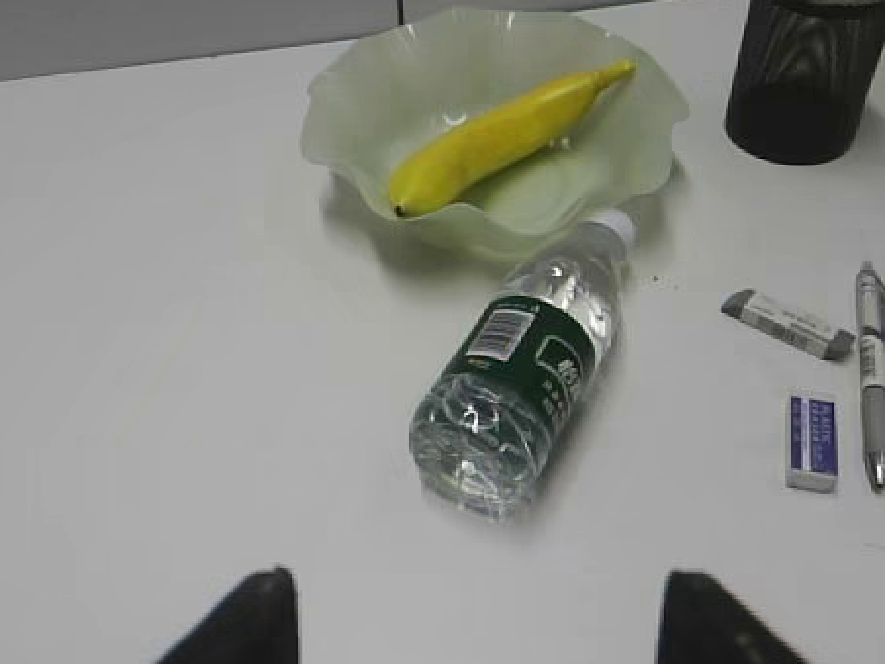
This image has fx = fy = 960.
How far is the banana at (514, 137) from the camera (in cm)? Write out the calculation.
Physical size ~ 3.1 cm
Endpoints: (497, 108), (525, 155)
Size in pixels = sqrt((525 - 497)**2 + (155 - 108)**2) = 55 px
Distance = focal length * physical size / size in pixels = 960 * 3.1 / 55 = 54.1 cm
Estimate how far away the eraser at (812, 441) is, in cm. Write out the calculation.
Physical size ~ 2.1 cm
Endpoints: (788, 441), (837, 441)
Size in pixels = 837 - 788 = 49 px
Distance = focal length * physical size / size in pixels = 960 * 2.1 / 49 = 41.1 cm
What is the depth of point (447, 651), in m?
0.37
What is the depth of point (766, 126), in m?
0.57
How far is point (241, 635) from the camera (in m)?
0.10
